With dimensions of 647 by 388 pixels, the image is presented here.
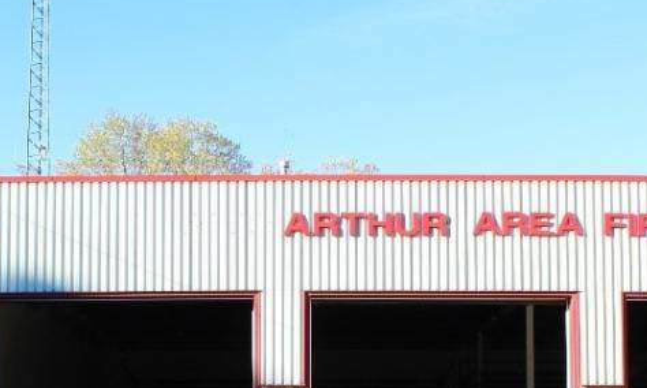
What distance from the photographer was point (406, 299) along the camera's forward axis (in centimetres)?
2436

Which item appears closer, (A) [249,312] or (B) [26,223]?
(B) [26,223]

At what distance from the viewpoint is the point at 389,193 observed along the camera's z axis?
79.4 feet

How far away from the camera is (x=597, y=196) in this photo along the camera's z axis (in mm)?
24334

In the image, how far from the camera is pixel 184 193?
24.2 metres

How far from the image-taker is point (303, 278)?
78.8 ft

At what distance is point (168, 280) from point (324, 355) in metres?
20.6

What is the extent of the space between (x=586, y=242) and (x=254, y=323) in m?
5.30

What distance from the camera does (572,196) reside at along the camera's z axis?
24.3m

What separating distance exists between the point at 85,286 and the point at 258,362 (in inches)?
115

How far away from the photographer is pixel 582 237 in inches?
953

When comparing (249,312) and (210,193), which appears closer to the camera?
(210,193)

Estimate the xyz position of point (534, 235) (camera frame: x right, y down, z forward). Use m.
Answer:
(3.28, 0.65, 24.20)

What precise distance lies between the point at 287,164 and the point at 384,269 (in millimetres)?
2666

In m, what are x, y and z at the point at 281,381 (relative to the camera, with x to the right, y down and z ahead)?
(-0.64, 2.87, 23.76)

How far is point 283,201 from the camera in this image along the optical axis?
24.2 metres

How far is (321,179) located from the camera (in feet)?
79.2

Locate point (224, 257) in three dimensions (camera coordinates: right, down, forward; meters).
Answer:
(-1.53, 0.98, 24.07)

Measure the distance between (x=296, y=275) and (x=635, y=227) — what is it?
17.5 feet

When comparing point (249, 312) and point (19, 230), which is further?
point (249, 312)

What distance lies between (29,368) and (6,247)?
281 inches
